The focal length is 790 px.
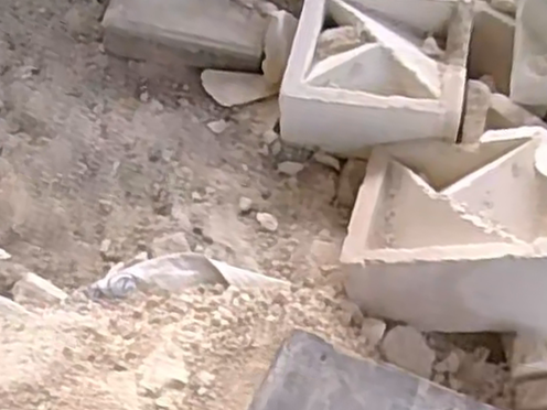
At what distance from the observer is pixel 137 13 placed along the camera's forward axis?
3.290 ft

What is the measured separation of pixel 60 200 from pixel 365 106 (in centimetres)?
35.8

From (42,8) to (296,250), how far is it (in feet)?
1.710

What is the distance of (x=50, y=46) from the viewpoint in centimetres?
103.3

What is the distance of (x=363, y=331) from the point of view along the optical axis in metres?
0.789

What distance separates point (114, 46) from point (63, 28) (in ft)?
0.319

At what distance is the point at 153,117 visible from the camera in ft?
3.202

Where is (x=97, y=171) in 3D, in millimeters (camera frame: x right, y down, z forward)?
(-205, -39, 915)

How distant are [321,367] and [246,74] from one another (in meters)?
0.425

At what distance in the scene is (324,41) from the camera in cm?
95.7

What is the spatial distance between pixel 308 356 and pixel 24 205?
373 mm

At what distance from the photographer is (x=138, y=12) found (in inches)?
39.55

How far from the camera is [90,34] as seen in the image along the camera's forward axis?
1.056 meters

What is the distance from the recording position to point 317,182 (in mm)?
929

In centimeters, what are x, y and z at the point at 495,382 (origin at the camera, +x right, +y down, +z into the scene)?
(21.7, 17.4, 78.9)

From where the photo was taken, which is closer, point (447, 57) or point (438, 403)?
point (438, 403)

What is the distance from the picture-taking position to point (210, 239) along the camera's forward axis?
0.854m

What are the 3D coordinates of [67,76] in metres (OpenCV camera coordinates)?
(-0.264, -0.165, 1.005)

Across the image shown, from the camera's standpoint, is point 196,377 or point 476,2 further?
point 476,2

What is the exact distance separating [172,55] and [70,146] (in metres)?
0.178

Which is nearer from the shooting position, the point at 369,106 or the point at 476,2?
the point at 369,106

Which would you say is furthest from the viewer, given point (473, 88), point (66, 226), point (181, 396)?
point (473, 88)

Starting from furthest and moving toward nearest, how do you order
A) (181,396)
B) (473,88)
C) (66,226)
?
1. (473,88)
2. (66,226)
3. (181,396)
